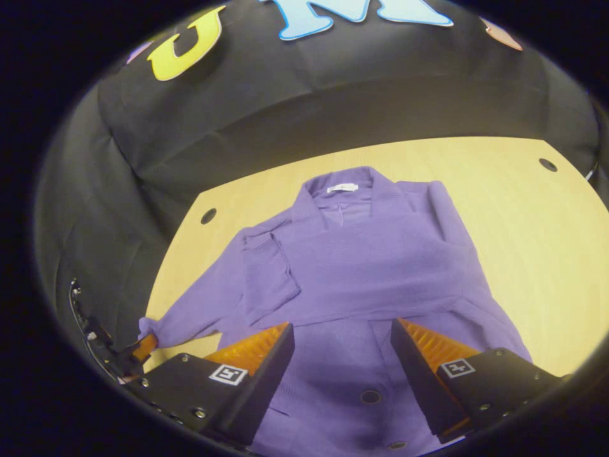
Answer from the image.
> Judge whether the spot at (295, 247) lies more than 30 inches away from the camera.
No.
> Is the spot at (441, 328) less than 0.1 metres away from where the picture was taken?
No.
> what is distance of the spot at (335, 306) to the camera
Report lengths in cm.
Its depth is about 21.9 centimetres.
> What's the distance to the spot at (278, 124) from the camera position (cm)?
Around 43.1 centimetres.
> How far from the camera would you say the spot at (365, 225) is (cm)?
It's about 27.1 centimetres away.
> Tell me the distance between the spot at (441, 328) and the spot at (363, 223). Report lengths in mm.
Just about 185 millimetres.
